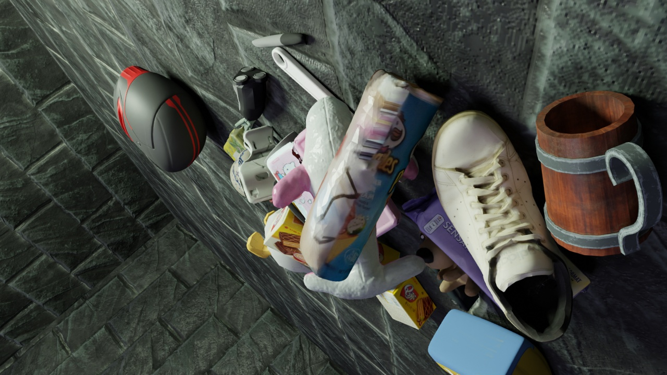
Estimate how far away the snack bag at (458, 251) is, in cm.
54.4
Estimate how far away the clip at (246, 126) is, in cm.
96.7
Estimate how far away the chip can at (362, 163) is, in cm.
52.1
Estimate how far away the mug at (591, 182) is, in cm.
36.9
